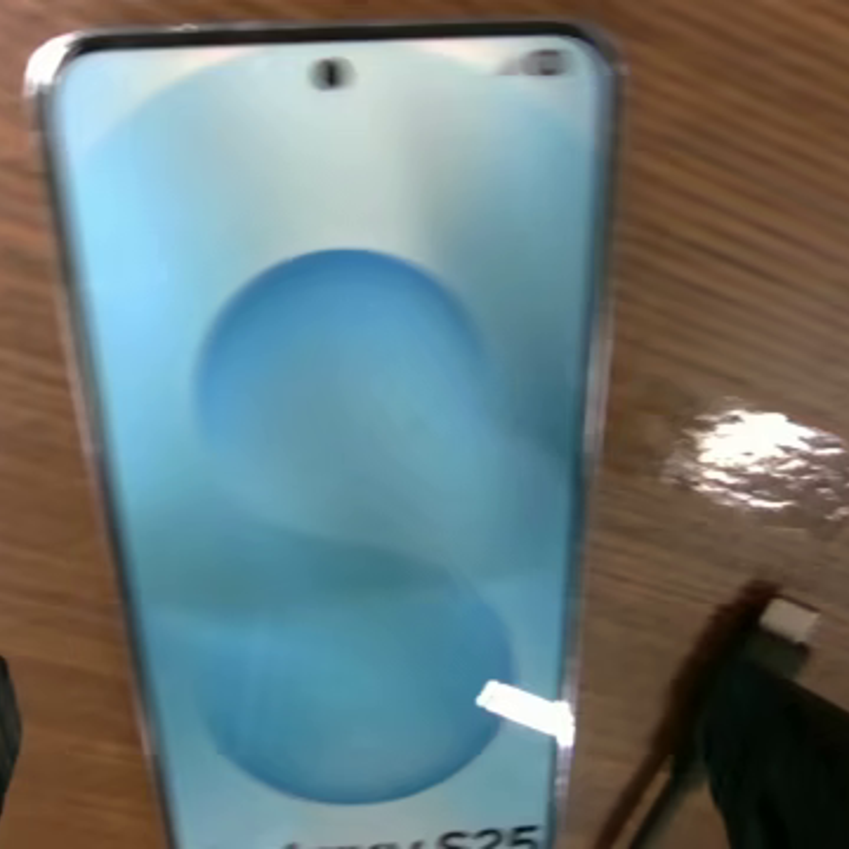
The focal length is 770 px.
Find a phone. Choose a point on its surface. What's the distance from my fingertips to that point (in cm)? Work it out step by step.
Where the fingertips would meet: at (360, 697), depth ≈ 9.5 cm
Phone: at (328, 185), depth ≈ 10.2 cm
Forward = object depth - fingertip depth = 10.2 - 9.5 = 0.7 cm
Right of the fingertips ≈ -0.4 cm
Down from the fingertips ≈ -6.6 cm
Straight-line distance = sqrt(forward^2 + right^2 + down^2) = sqrt(0.7^2 + (-0.4)^2 + (-6.6)^2) = 6.6 cm
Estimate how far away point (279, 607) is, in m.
0.125
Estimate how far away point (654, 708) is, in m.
0.143
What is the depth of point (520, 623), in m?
0.132
